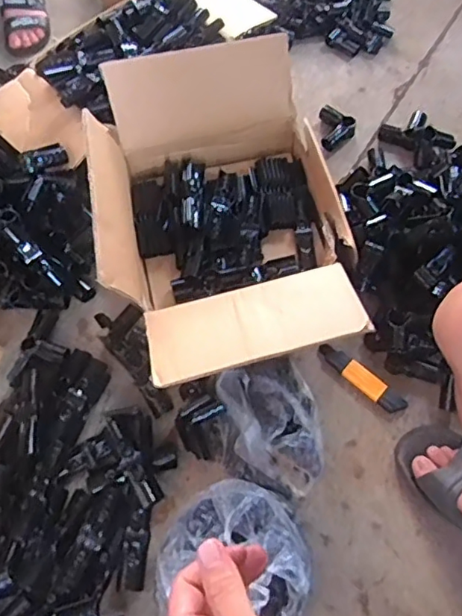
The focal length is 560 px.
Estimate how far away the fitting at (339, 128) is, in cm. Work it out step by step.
Opposite edges: (329, 105), (329, 153)
True span parallel to the image plane ≈ 9.3 cm
Apparent span = 153 − 105 = 48 px
Distance = focal length × true span / apparent span = 560 × 9.3 / 48 = 108.5 cm
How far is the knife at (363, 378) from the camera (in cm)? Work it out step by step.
Opposite edges: (321, 345), (401, 411)
True span parallel to the image plane ≈ 15.8 cm
Apparent span = √((401 − 321)² + (411 − 345)²) = 104 px
Distance = focal length × true span / apparent span = 560 × 15.8 / 104 = 85.1 cm
